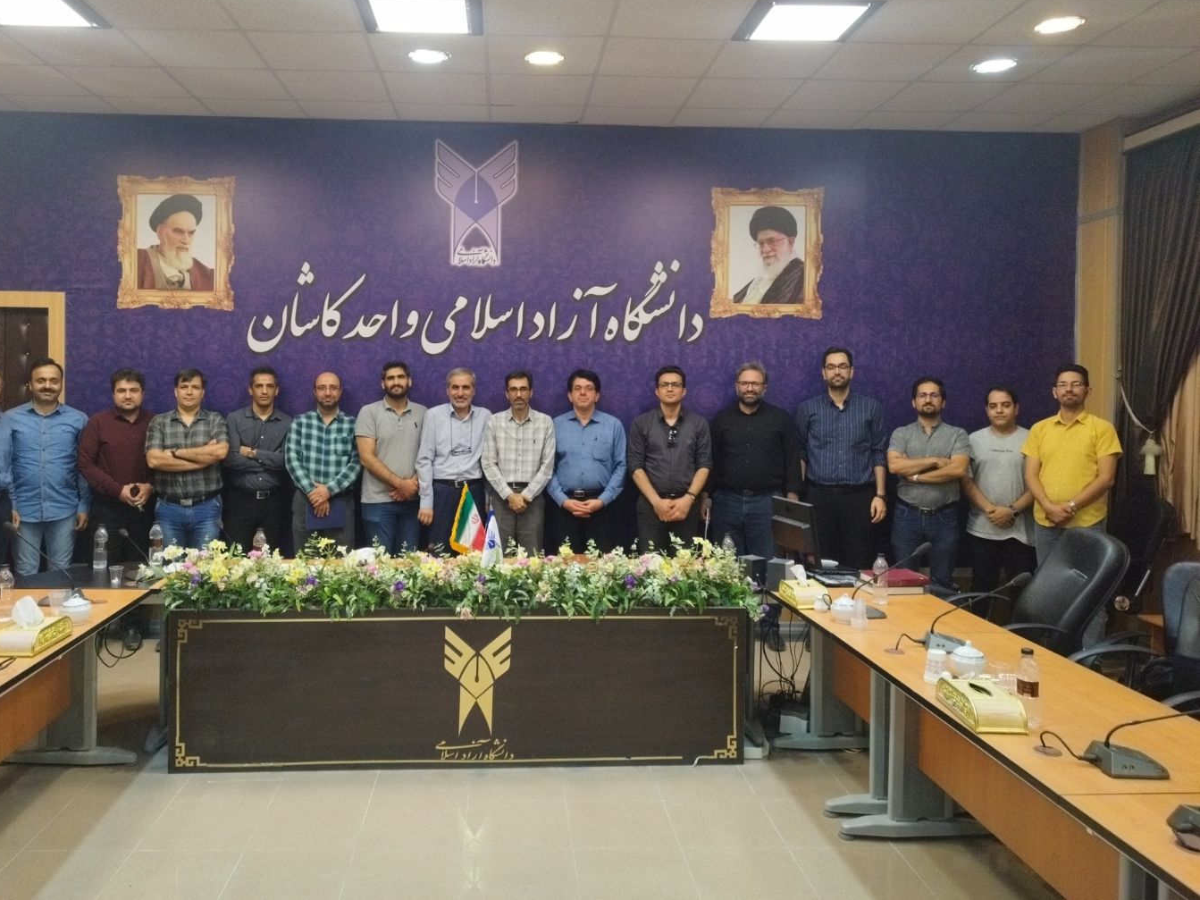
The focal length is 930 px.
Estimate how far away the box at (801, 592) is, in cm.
410.4
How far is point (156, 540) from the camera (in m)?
4.663
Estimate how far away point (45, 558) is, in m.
3.938
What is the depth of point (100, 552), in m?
4.560
